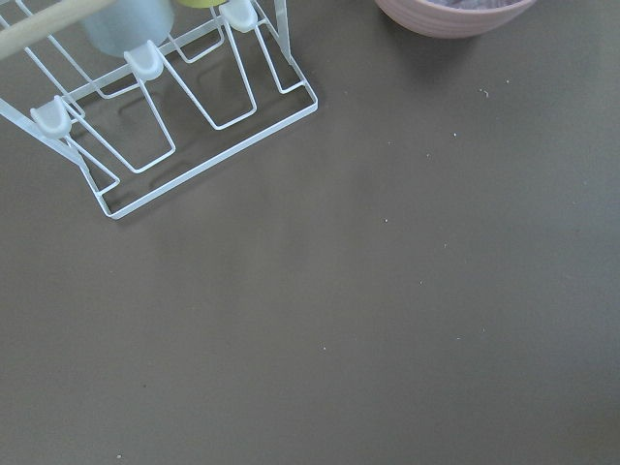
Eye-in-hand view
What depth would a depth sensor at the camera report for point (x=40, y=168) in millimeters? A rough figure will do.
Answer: 434 mm
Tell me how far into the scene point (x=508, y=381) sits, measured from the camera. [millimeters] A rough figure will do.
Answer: 404 mm
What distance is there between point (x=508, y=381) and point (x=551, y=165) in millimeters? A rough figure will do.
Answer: 210 mm
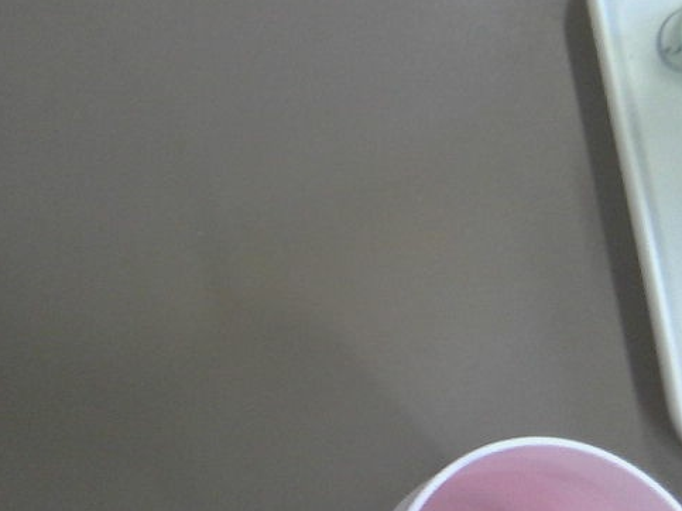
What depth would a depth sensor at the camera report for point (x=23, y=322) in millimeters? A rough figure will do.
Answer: 237 mm
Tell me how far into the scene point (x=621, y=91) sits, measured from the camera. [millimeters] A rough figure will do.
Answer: 271 mm
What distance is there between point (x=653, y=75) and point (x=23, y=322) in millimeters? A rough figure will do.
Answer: 266 mm
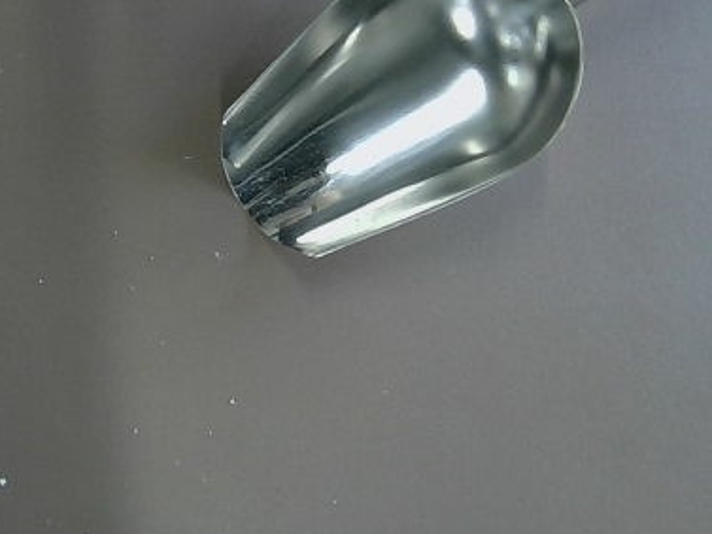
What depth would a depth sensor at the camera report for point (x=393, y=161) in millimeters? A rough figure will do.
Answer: 354 mm
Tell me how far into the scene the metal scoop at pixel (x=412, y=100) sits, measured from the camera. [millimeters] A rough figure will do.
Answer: 352 mm
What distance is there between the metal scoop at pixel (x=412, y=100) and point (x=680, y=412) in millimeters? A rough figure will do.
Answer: 181 mm
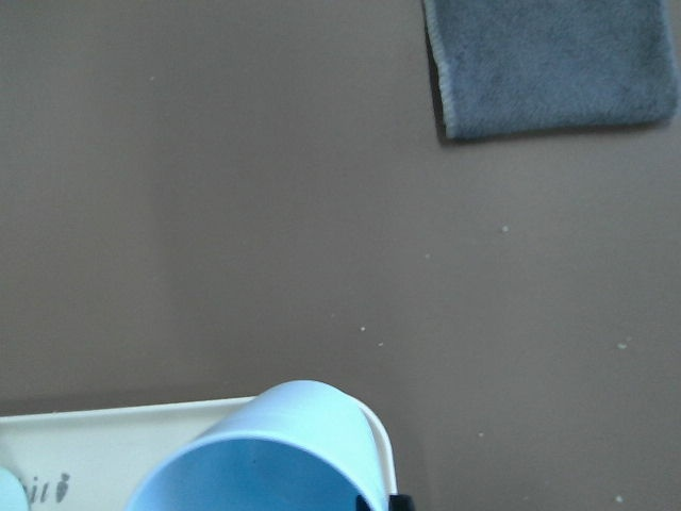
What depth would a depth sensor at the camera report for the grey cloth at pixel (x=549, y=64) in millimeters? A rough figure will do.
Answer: 266 mm
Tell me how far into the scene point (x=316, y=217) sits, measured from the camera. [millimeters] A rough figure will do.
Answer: 285 mm
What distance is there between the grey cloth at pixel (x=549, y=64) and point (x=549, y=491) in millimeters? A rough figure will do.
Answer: 226 mm
